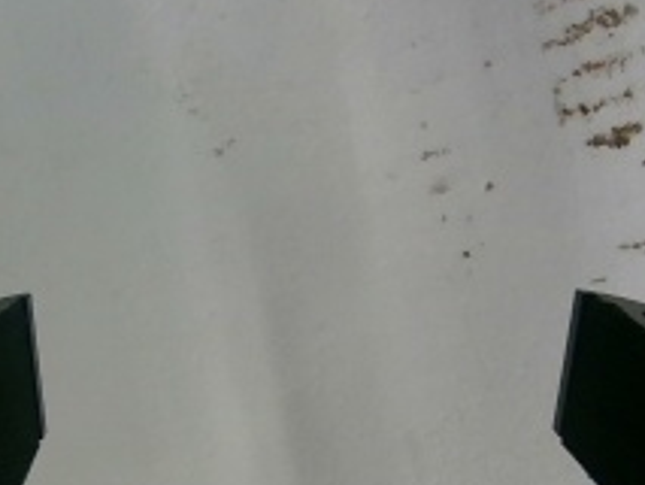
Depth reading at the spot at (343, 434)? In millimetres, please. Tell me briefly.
That's 211 mm.
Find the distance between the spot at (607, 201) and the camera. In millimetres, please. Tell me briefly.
Roughly 216 mm.
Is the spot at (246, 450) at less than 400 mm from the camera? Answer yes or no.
yes
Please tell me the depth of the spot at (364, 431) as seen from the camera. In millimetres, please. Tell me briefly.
The depth is 212 mm.
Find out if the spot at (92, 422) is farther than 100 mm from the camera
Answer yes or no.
yes
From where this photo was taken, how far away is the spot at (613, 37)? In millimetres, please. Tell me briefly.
215 mm from the camera.
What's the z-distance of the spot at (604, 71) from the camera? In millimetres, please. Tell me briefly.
Close to 215 mm.
